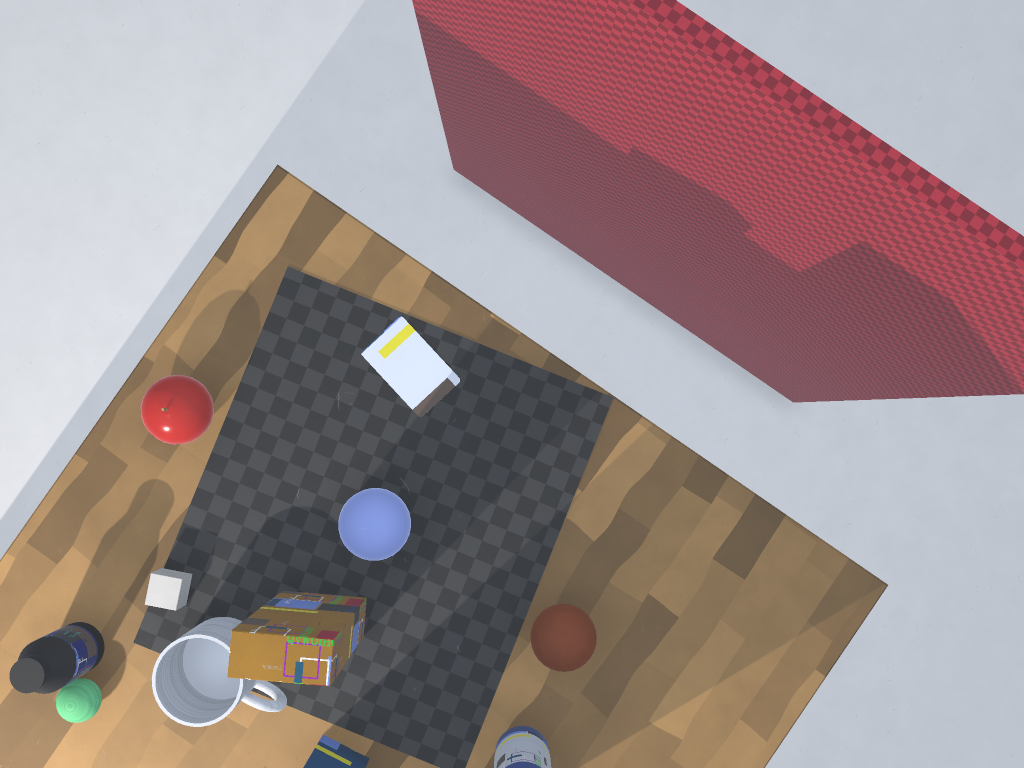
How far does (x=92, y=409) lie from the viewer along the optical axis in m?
1.791

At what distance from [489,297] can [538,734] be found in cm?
97.9

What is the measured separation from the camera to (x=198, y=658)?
0.956 metres

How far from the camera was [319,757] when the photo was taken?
0.904m

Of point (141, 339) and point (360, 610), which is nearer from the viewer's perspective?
point (360, 610)

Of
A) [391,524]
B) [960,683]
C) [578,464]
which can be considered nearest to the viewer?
[391,524]

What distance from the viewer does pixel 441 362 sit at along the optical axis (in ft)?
3.171

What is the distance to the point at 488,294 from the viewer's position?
5.892 ft

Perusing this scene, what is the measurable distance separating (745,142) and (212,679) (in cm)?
69.3

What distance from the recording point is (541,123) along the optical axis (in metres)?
1.179

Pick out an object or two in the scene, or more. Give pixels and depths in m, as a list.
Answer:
- box [297,638]: 0.785 m
- ball [374,524]: 0.897 m

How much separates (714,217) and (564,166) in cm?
27.3

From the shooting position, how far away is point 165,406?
2.979ft

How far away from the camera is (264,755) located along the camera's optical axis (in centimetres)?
95.8

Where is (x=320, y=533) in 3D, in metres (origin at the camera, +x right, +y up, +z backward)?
(-0.184, -0.144, -0.963)

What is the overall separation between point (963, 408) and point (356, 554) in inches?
50.96

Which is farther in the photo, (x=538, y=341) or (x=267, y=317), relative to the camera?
(x=538, y=341)

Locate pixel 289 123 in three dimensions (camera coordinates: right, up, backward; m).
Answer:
(-0.401, 0.469, -1.805)
